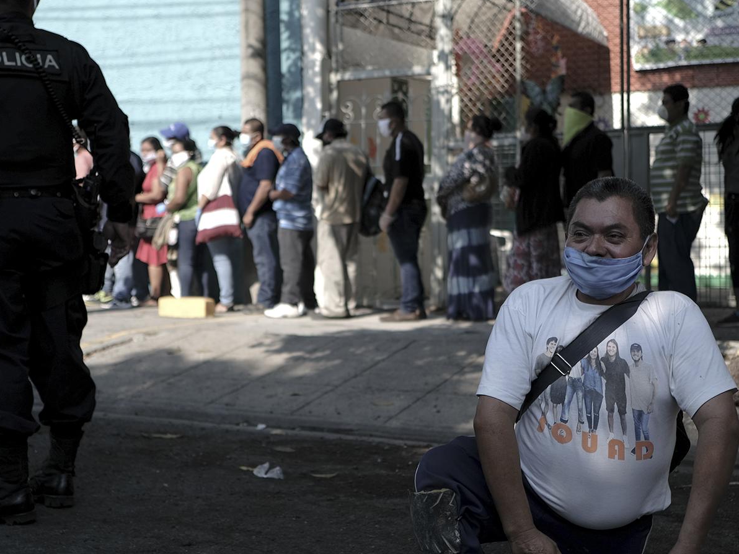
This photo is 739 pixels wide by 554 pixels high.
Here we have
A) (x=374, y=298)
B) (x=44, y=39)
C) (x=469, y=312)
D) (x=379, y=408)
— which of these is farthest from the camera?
(x=374, y=298)

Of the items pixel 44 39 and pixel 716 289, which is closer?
pixel 44 39

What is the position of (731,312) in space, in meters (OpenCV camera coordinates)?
(3.05, 0.30, 10.31)

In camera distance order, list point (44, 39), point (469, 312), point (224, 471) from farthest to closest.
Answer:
1. point (469, 312)
2. point (224, 471)
3. point (44, 39)

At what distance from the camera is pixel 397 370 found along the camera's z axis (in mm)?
8084

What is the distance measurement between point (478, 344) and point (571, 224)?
5.55 meters

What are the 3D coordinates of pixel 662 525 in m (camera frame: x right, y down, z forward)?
(1.09, 0.93, 4.58)

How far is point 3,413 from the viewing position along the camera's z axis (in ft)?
15.0

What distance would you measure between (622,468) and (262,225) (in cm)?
831

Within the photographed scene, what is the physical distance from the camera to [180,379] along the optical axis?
8251mm

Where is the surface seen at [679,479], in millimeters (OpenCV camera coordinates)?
(1390, 909, 5519)

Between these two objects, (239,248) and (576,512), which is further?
(239,248)

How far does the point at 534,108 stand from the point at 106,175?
5258mm

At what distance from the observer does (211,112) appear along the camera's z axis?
12452 mm

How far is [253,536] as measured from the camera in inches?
176

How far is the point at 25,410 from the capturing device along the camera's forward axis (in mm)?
4642

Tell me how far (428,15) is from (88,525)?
913 centimetres

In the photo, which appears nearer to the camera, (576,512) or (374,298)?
(576,512)

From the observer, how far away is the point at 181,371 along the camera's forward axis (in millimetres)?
8438

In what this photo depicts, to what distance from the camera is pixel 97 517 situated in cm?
476

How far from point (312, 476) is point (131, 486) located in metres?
0.81

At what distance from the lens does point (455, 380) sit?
768 centimetres

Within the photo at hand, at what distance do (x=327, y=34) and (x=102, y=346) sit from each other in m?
4.12
